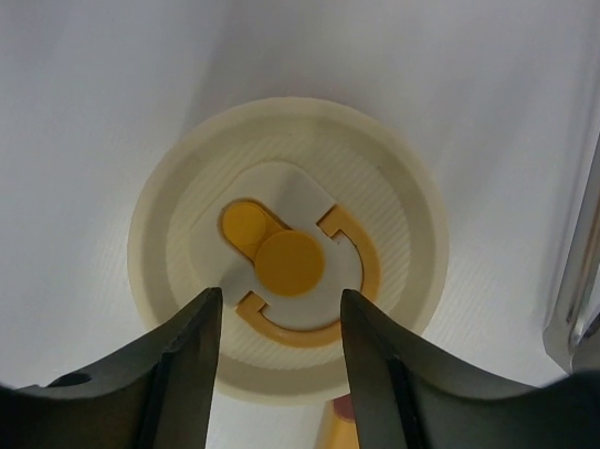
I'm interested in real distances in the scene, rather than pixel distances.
Measured point to point, the point at (336,191) and the point at (470,33) are 113 millimetres apart.
Going straight from the point at (472,14) to the point at (28,307) covers 268 millimetres.
The distance from the camera to the point at (336,191) is 154 millimetres.
Looking through the camera, the point at (433,35) is about 204 millimetres away.
Between the point at (433,35) and the point at (325,74), the distance is 52 millimetres.
